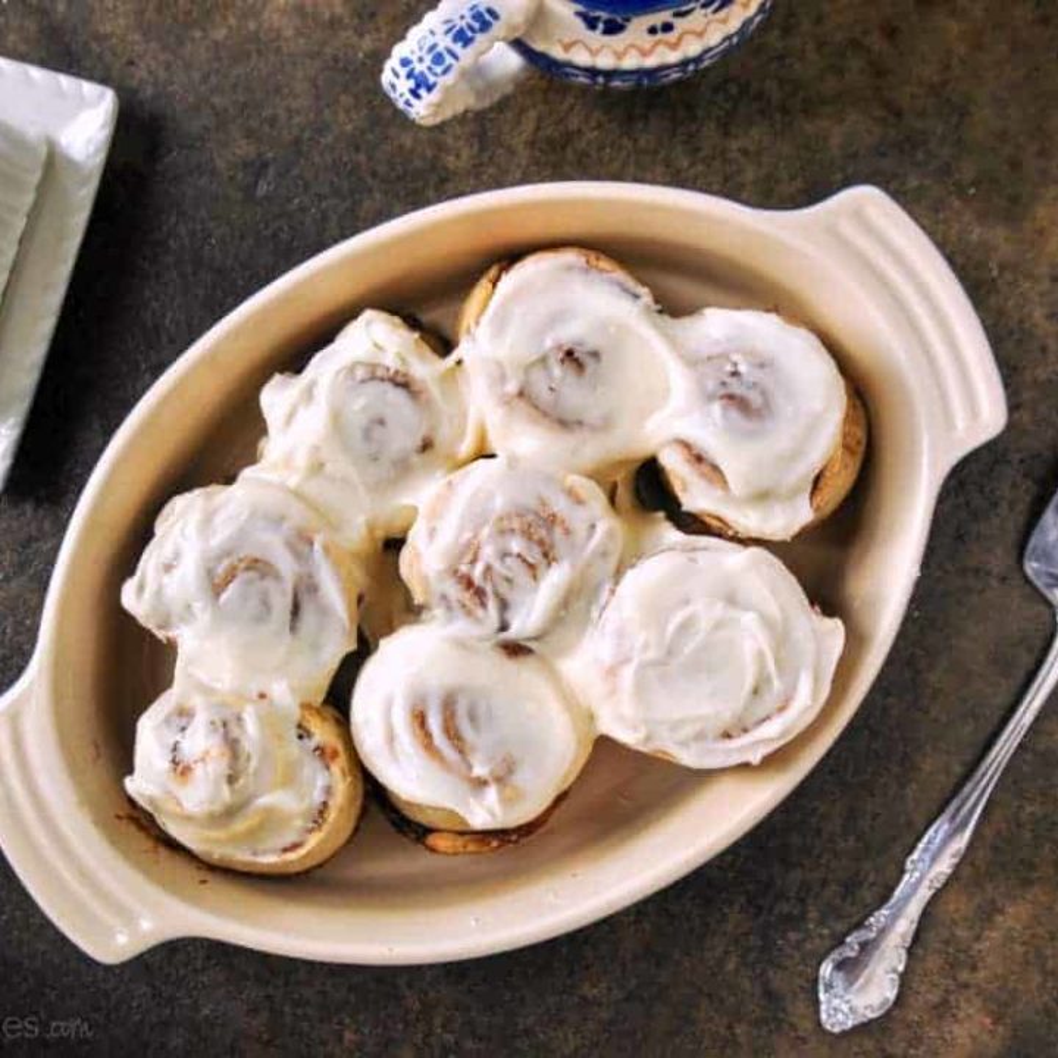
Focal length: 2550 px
Is the width of the frosted cinnamon roll seen at [707, 656] above 10 cm?
A: No
B: Yes
A
Guess the length of the baking dish handle seen at [922, 316].
A: 14 cm
B: 4 cm
C: 3 cm
D: 8 cm
D
I'd like to know the distance between the baking dish handle seen at [922, 316] and the frosted cinnamon roll seen at [707, 656].
A: 11 cm
B: 3 cm
C: 6 cm
A
camera to the baking dish handle seen at [922, 316] distance pls
A: 116 cm
B: 27 cm
C: 44 cm
D: 72 cm
D
